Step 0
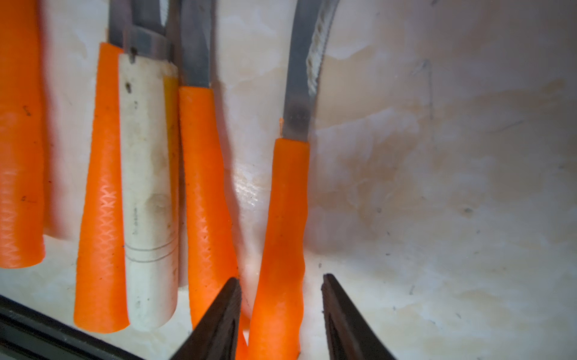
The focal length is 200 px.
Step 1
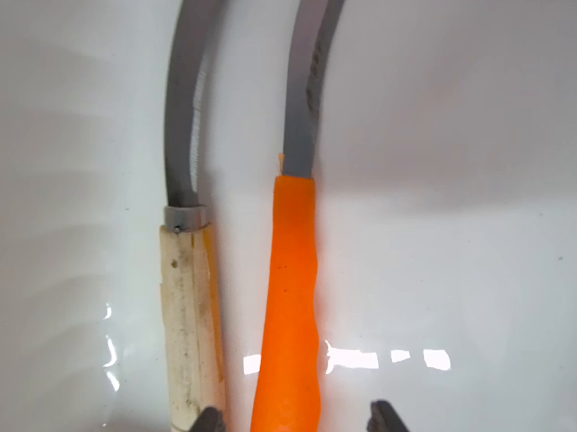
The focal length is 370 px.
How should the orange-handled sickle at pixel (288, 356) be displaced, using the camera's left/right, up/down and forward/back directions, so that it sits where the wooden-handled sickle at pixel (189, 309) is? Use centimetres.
3.9 centimeters to the left, 1.4 centimeters up and 0.7 centimeters forward.
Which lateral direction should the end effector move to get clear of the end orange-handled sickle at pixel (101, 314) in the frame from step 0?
Right.
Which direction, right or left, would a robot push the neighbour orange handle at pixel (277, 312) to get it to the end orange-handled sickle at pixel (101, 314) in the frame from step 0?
Left.
